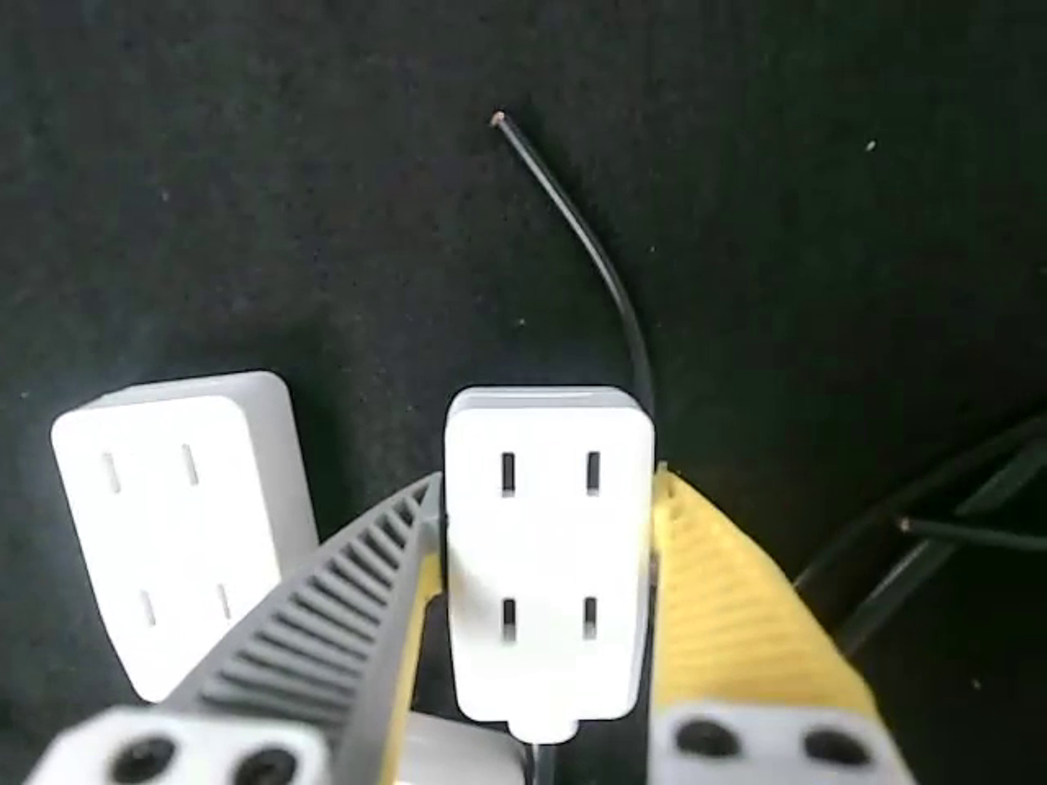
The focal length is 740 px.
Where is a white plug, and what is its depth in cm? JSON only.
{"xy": [550, 548], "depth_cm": 11.3}
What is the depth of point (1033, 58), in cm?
10.2
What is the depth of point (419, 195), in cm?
11.0
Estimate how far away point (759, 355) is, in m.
0.114
